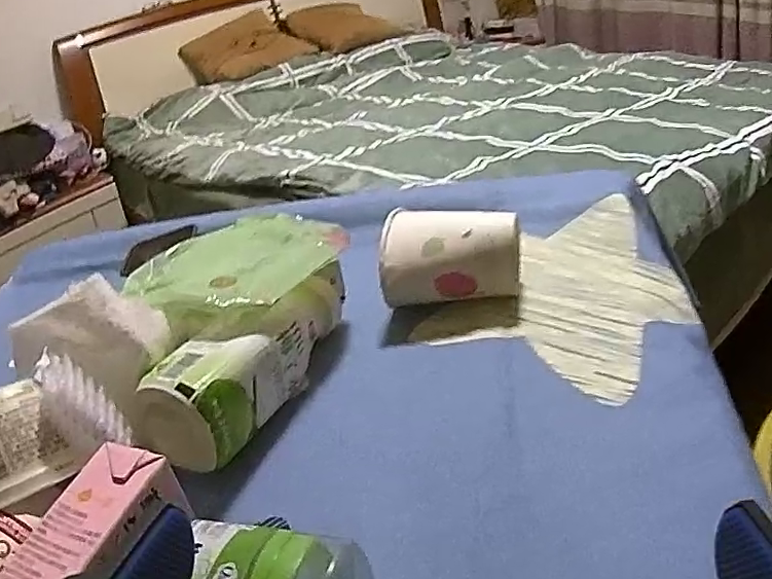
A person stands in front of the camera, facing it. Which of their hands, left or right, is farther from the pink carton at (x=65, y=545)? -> left
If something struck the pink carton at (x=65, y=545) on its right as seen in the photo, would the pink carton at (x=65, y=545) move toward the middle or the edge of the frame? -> the edge
